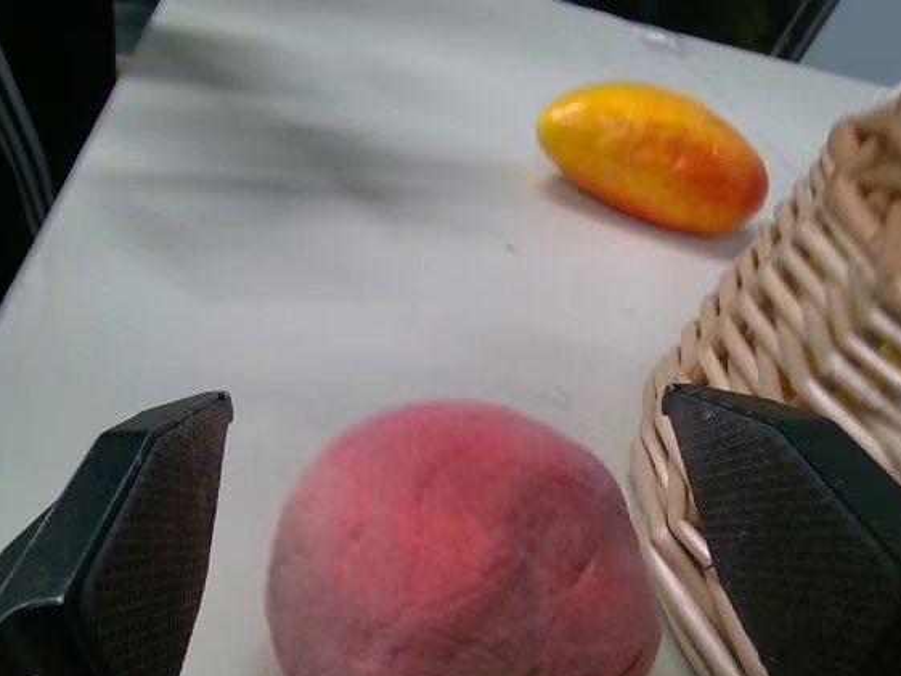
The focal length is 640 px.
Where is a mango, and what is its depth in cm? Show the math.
Position in the image: (646, 148)
Opposite edges: (544, 110), (764, 197)
Span in pixels = sqrt((764 - 544)^2 + (197 - 110)^2) = 237 px
Physical span: about 10.7 cm
Distance = focal length * physical span / span in pixels = 640 * 10.7 / 237 = 28.9 cm
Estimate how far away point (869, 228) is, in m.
0.114
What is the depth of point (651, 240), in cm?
28.9
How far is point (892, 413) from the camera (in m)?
0.103
